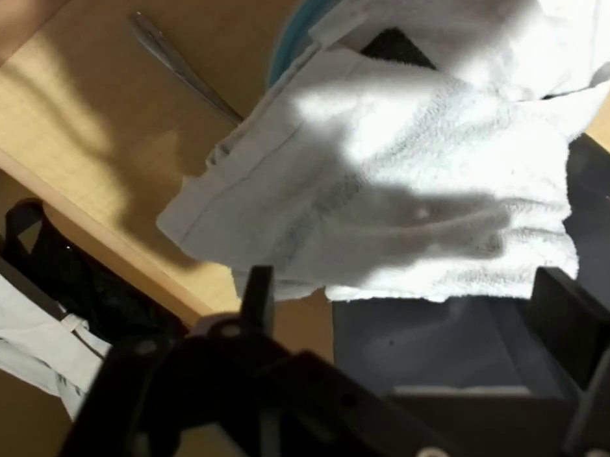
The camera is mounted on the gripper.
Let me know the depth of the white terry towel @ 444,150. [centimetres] The depth is 23.1 cm.
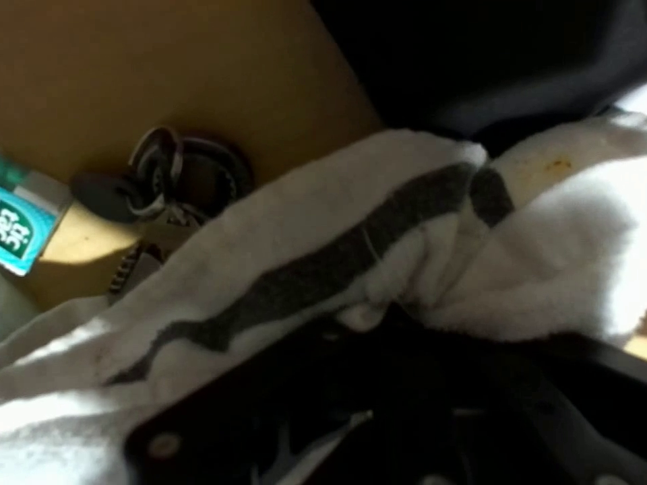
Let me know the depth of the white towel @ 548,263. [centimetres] The depth is 11.9 cm.
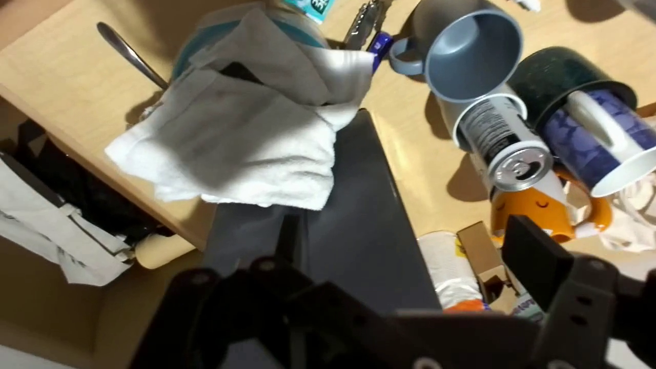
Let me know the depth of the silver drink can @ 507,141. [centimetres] The depth is 35.2 cm.
